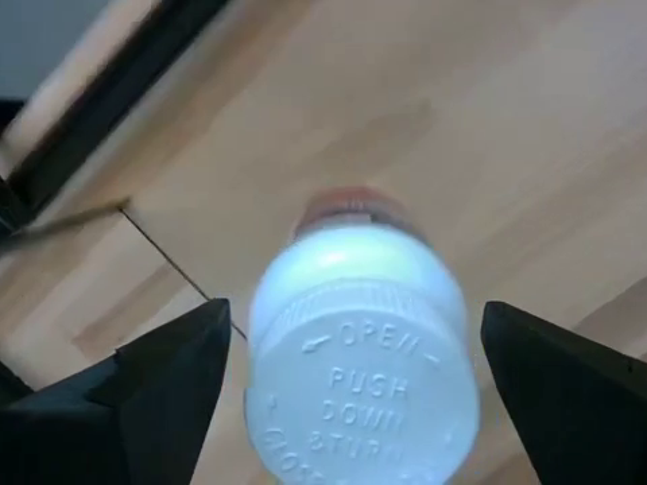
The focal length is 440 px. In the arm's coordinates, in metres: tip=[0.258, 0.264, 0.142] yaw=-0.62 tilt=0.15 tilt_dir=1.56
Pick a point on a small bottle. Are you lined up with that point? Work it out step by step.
Small bottle: at (364, 403)
Where the gripper would land: (366, 321)
Gap right in the image ≈ 0.000 m
Gap up in the image ≈ -0.010 m
Image right, in the arm's axes = (cos(yaw), sin(yaw)) = (cos(-0.62), sin(-0.62)) = (0.814, -0.581)
Image up, in the arm's axes = (-sin(yaw), cos(yaw)) = (0.581, 0.814)
Move = gap right × image right + gap up × image up = 0.000 × (0.814, -0.581) + (-0.010) × (0.581, 0.814) = (-0.006, -0.008) m
Goal = tip + move = (0.258, 0.264) + (-0.006, -0.008) = (0.252, 0.256) m
Length of the move = √((-0.006)² + (-0.008)²) = 0.010 m
Lined up (within 0.02 m)? 0.010 < 0.02, so yes
